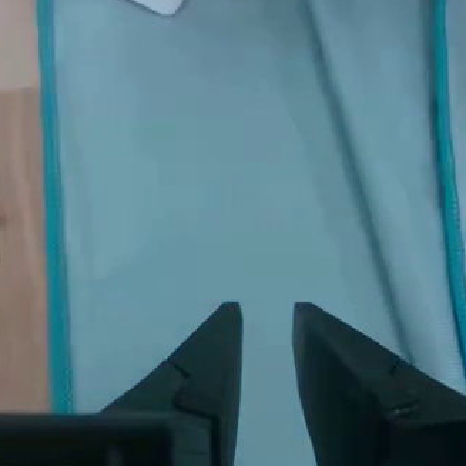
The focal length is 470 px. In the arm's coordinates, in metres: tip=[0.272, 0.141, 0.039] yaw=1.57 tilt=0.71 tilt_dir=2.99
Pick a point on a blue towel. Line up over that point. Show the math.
Blue towel: at (250, 166)
Going straight down, the gripper lands at: (232, 346)
Error right in the picture: about 0.008 m
Error up in the picture: about 0.074 m
Picture right, in the arm's axes = (cos(yaw), sin(yaw)) = (cos(1.57), sin(1.57)) = (0.001, 1.000)
Picture up, in the arm's axes = (-sin(yaw), cos(yaw)) = (-1.000, 0.001)
Move = error right * picture right + error up * picture up = 0.008 * (0.001, 1.000) + 0.074 * (-1.000, 0.001) = (-0.074, 0.008) m
Goal = tip + move = (0.272, 0.141) + (-0.074, 0.008) = (0.198, 0.149) m
Length of the move = sqrt((-0.074)^2 + 0.008^2) = 0.074 m
Lined up already (within 0.02 m)? 0.074 >= 0.02, so no
